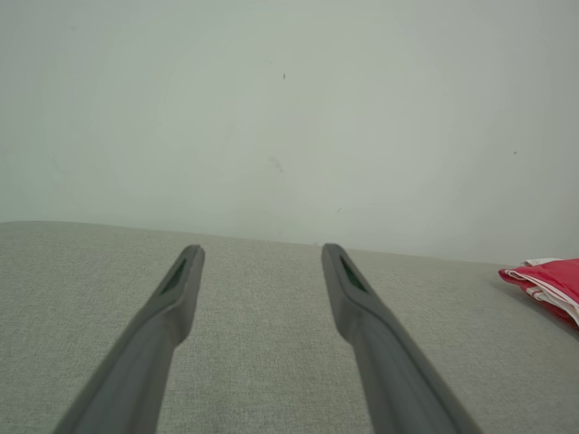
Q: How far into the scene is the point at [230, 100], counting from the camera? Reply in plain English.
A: The distance from the camera to the point at [230, 100] is 53.2 cm.
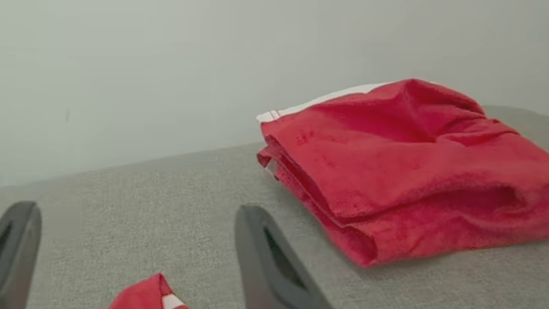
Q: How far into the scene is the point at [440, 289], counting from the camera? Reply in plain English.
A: The distance from the camera to the point at [440, 289] is 29.1 cm.
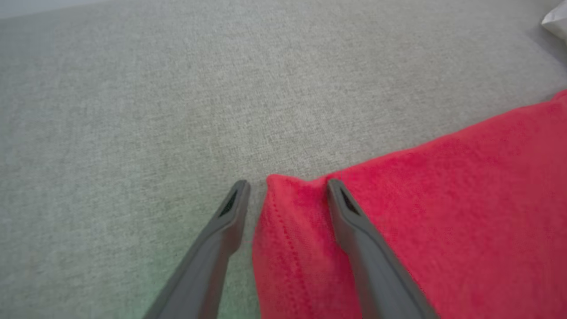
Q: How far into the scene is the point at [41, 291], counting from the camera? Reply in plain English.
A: The distance from the camera to the point at [41, 291] is 8.3 cm.
